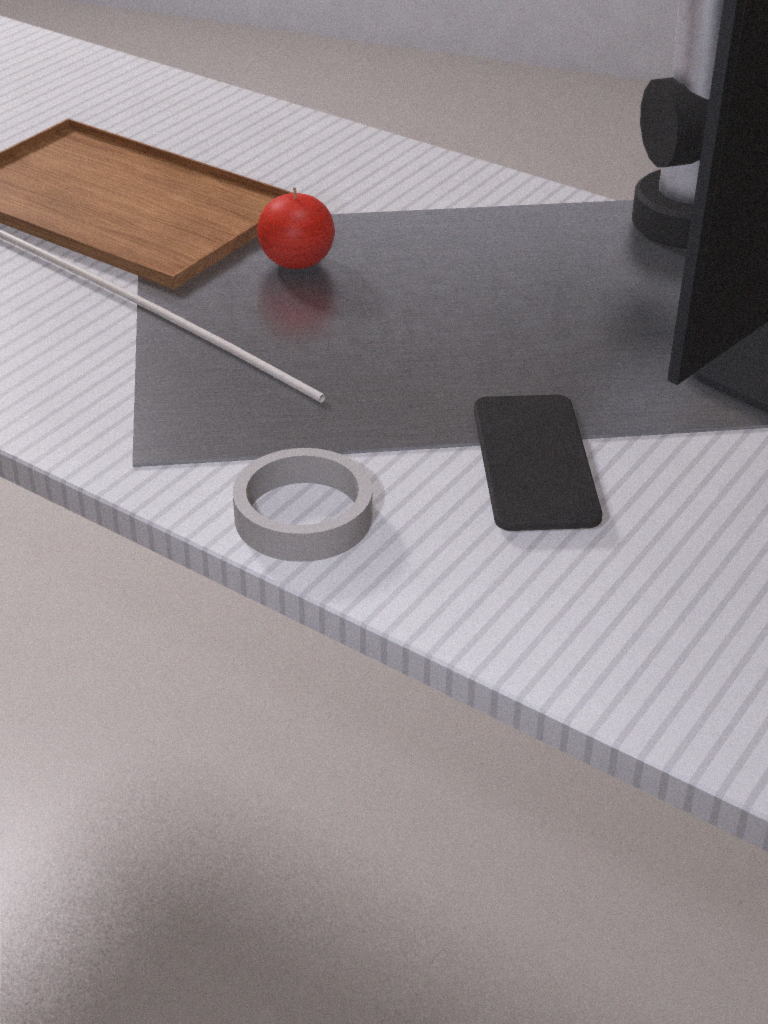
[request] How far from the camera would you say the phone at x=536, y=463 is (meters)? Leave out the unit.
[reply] 1.06
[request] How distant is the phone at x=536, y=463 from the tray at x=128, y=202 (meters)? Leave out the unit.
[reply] 0.53
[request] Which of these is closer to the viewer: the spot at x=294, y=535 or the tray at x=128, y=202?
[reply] spot at x=294, y=535
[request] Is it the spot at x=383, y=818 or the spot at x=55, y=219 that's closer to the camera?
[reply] spot at x=55, y=219
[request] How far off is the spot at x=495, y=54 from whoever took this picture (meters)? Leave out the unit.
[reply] 4.04
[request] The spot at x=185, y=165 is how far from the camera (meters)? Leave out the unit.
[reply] 1.43
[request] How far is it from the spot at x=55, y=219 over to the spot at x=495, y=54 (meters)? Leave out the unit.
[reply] 2.92
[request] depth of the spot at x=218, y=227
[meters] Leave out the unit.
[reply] 1.33
